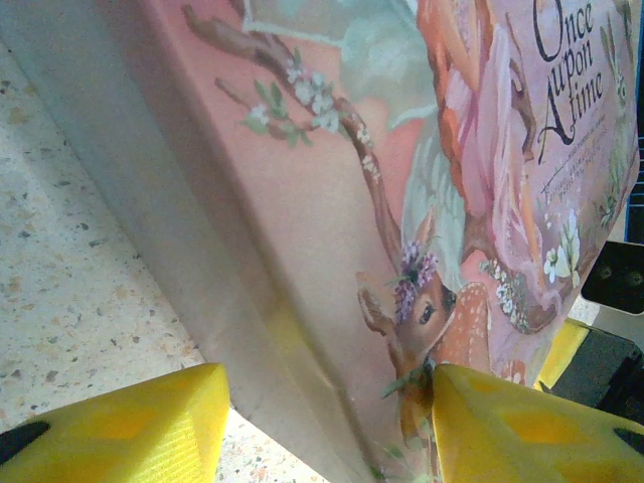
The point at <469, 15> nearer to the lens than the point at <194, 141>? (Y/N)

N.

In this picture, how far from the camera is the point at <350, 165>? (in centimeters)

7.1 cm.

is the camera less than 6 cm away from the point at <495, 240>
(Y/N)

N.

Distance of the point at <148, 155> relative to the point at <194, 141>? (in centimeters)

2.1 cm.

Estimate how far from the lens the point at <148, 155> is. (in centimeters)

7.5 cm.

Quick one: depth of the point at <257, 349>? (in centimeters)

9.0 cm.

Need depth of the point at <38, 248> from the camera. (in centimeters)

10.9 cm.

